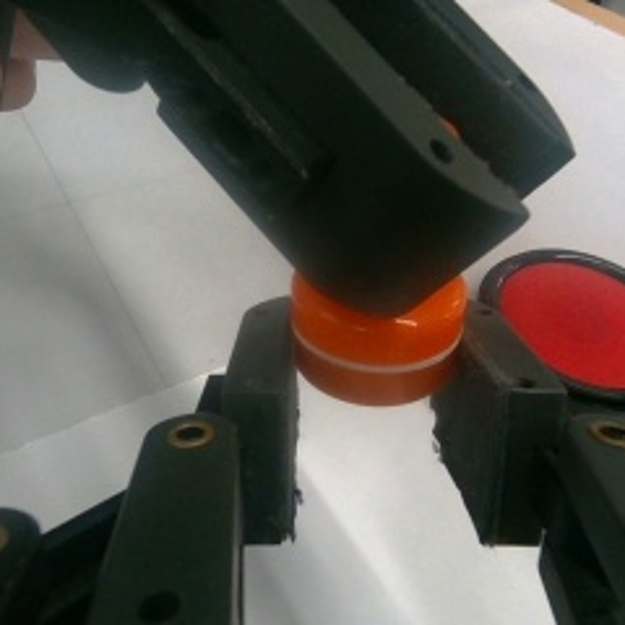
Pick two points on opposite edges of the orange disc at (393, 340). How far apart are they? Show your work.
Real size ~ 2.0 cm
Opposite edges: (294, 339), (456, 341)
Size in pixels = sqrt((456 - 294)**2 + (341 - 339)**2) = 162 px
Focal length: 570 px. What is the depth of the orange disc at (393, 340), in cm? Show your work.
Depth = focal length * real size / size in pixels = 570 * 2.0 / 162 = 7.0 cm
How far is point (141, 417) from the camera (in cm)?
16.2
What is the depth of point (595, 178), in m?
0.265
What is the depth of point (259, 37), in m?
0.061
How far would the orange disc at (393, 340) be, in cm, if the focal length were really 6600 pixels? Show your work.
Depth = focal length * real size / size in pixels = 6600 * 2.0 / 162 = 81.5 cm
